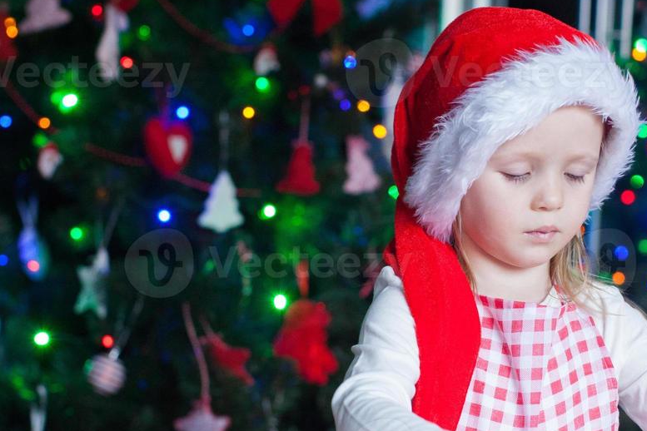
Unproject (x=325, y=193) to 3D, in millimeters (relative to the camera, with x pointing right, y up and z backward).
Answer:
(4, 49, -2781)

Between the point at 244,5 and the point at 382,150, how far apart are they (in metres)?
0.46

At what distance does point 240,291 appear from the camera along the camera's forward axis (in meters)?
2.74

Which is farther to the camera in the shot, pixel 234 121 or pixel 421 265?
pixel 234 121

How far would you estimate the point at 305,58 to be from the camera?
2811mm

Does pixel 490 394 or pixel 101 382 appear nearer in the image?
pixel 490 394

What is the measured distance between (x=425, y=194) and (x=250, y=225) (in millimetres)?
1502

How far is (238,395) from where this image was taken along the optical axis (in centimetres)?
266

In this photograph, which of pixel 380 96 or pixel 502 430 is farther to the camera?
pixel 380 96

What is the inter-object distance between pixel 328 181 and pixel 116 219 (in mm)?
482

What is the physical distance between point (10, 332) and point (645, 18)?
160 cm

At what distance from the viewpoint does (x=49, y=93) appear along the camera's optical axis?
2.81 metres

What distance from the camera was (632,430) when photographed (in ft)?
9.18

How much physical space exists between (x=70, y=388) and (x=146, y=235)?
1.25 feet

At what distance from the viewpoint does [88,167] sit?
2730 millimetres

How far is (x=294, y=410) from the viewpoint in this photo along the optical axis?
9.27 ft

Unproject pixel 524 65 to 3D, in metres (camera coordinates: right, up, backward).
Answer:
(0.21, 0.16, -1.29)

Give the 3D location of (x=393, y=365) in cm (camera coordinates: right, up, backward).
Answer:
(7, -16, -130)

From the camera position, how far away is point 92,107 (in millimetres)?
2761

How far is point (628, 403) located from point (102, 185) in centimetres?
158

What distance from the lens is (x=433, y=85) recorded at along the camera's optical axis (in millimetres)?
1373
